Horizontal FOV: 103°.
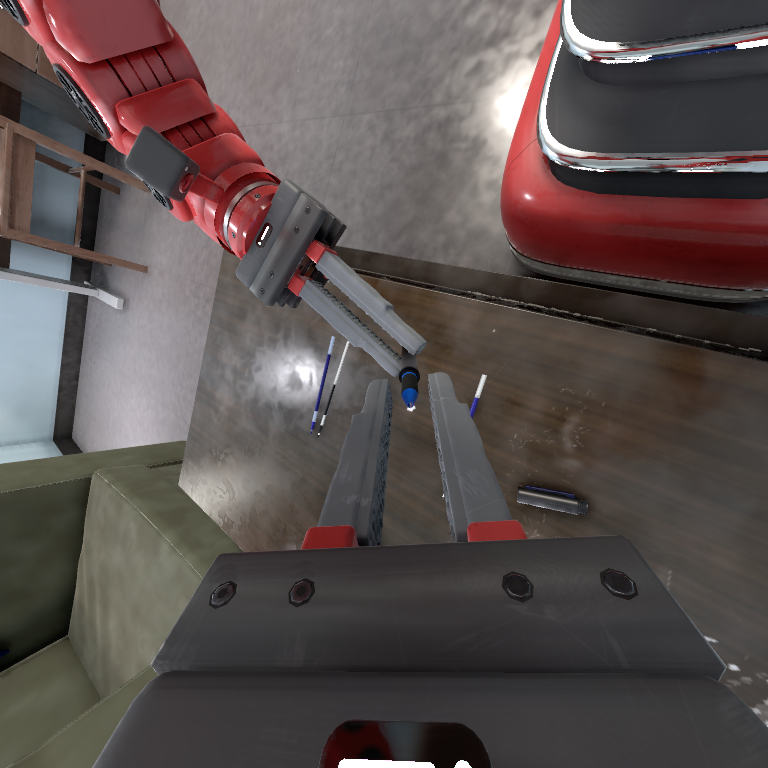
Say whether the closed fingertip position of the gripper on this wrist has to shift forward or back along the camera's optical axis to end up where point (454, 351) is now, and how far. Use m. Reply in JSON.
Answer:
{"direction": "forward", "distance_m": 0.125}

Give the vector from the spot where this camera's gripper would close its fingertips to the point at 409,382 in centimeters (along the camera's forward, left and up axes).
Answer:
(0.1, 0.0, 0.4)

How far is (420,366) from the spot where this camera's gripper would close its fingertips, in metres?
0.147

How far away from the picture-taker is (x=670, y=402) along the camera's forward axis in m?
0.214

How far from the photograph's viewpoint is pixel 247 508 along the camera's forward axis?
1.492ft

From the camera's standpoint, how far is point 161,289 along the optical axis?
1.435 metres

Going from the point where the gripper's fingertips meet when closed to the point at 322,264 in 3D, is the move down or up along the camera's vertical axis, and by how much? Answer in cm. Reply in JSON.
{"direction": "up", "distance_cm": 9.0}

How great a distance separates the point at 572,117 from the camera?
1.195ft

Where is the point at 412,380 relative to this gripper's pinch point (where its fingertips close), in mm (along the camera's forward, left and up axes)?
(4, -2, 5)

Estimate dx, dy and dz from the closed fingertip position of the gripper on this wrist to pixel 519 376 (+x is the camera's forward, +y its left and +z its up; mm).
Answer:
(96, -104, 10)

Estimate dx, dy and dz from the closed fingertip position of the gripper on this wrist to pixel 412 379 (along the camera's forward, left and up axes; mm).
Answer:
(5, -2, 6)

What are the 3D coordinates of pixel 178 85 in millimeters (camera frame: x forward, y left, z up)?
(217, 148, 215)

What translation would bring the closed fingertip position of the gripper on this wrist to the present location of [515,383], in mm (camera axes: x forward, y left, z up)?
(98, -101, 4)

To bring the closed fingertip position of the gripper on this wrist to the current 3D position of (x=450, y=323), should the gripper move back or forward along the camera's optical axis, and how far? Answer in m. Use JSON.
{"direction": "forward", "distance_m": 0.127}

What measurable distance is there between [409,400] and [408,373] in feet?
0.101

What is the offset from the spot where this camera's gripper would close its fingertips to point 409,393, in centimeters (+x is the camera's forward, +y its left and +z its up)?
(-1.0, 0.1, -0.2)

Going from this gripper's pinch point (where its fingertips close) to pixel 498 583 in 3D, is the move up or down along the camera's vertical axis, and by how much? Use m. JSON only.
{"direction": "down", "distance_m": 0.030}

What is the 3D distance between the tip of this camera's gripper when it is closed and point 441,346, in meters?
0.144
